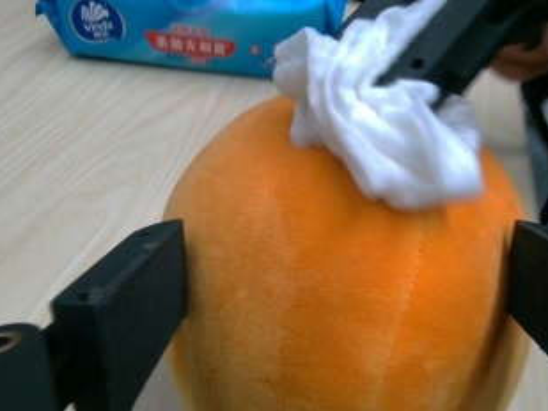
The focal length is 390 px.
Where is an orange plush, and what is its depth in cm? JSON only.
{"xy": [346, 330], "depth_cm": 8.0}
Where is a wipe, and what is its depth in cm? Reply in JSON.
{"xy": [405, 146], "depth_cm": 7.1}
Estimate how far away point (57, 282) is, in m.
0.170
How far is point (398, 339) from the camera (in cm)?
8.1
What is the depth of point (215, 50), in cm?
26.9
